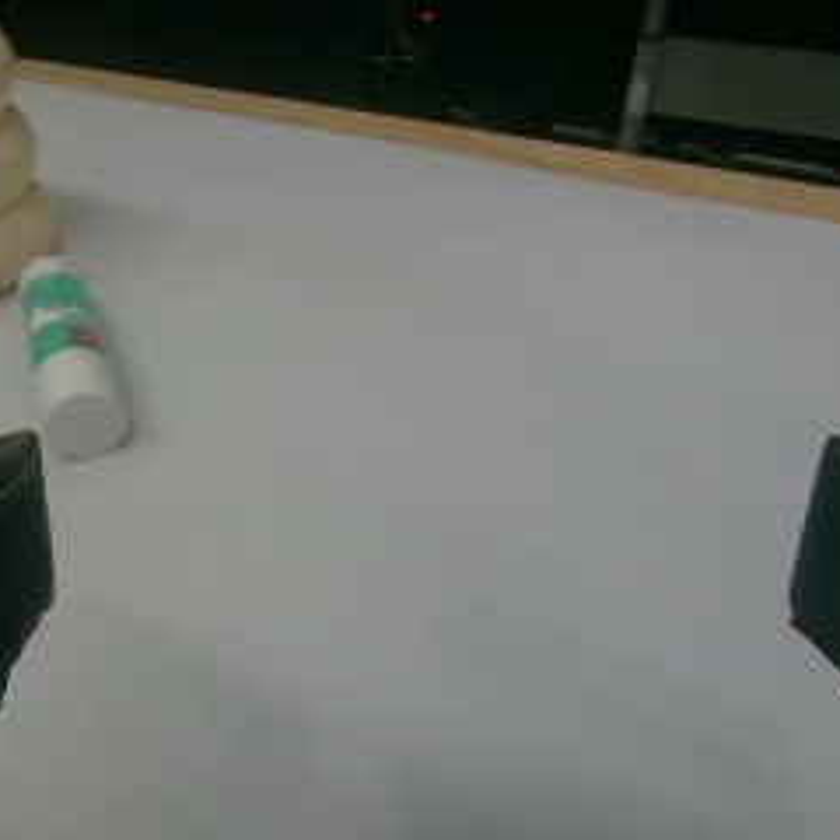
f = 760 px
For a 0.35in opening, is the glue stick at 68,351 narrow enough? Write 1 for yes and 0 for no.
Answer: 0
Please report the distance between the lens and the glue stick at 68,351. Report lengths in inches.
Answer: 9.6
